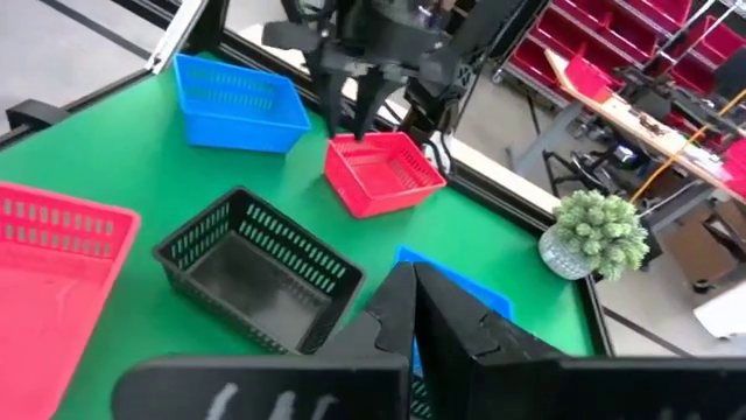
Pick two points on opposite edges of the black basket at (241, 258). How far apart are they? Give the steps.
Physical size ≈ 10.7 cm
Opposite edges: (226, 316), (290, 219)
Size in the image = √((290 - 226)² + (316 - 219)²) = 116 px
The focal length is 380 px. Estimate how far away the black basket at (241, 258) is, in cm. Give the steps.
Distance = focal length × physical size / size in the image = 380 × 10.7 / 116 = 35.1 cm
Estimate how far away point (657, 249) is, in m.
2.579
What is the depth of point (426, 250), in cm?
50.9
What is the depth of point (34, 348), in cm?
25.4
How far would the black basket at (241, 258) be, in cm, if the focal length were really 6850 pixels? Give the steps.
Distance = focal length × physical size / size in the image = 6850 × 10.7 / 116 = 631.9 cm
